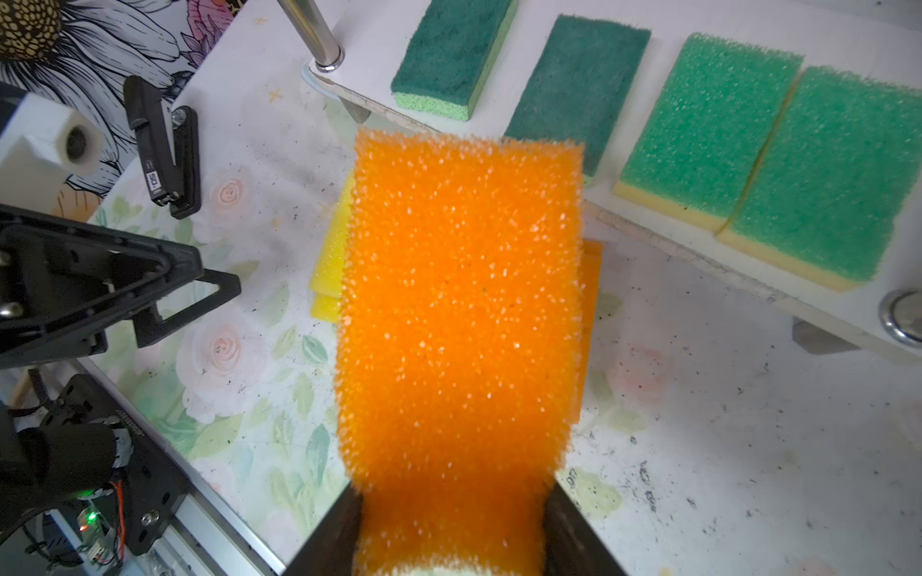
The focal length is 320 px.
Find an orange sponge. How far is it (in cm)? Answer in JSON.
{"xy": [459, 308], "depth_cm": 8.4}
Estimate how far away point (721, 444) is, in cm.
23.6
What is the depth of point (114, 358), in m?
0.37
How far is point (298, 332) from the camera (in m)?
0.33
